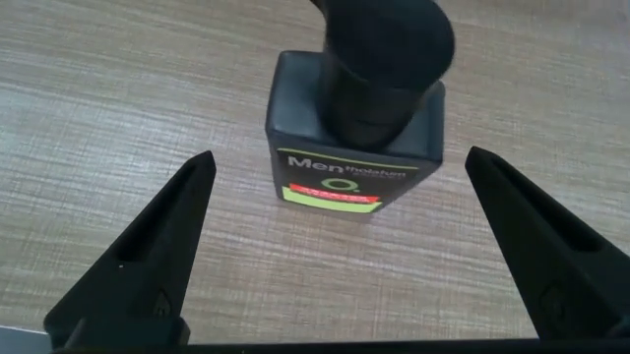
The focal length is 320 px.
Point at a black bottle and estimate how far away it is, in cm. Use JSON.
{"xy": [355, 123], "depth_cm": 9.4}
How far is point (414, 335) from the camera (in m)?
0.18
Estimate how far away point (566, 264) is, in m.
0.07
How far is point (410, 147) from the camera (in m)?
0.11
